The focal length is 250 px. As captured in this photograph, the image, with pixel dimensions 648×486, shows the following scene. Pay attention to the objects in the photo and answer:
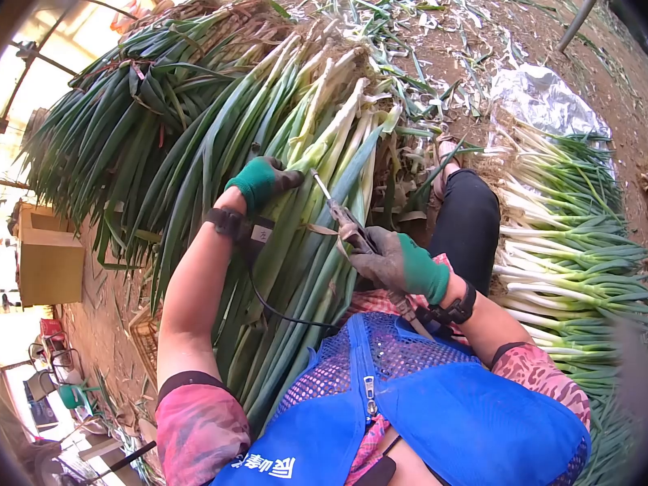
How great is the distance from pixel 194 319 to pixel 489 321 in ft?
1.283

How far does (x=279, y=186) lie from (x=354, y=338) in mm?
248

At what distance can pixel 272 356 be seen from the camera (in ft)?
1.147

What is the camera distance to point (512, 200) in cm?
64.5

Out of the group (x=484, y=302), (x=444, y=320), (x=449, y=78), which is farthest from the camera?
(x=449, y=78)

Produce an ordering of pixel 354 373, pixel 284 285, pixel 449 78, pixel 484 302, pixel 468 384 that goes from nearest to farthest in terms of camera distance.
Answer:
pixel 468 384, pixel 354 373, pixel 484 302, pixel 284 285, pixel 449 78

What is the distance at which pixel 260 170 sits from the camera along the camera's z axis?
348 millimetres

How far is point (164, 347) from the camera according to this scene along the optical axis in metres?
0.236

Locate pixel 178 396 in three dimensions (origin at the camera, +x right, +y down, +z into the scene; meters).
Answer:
(-0.142, 0.147, 0.177)

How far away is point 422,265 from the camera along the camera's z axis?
303 millimetres

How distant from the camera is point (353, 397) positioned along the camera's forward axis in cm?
20.8

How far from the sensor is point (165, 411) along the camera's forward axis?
0.523 feet

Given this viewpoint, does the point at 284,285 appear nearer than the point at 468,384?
No

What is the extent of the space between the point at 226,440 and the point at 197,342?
139 millimetres

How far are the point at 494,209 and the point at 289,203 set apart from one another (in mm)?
391

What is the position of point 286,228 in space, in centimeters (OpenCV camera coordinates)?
(-6.3, -2.5, 41.8)

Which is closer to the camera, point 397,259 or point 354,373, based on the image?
point 354,373

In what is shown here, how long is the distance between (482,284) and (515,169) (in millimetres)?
615

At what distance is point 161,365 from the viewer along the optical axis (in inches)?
8.72

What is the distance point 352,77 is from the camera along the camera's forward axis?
592 mm

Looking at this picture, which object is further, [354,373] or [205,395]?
[354,373]

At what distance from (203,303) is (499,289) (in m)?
0.726

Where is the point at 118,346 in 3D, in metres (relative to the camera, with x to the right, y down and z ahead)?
(-1.444, 0.705, 1.183)
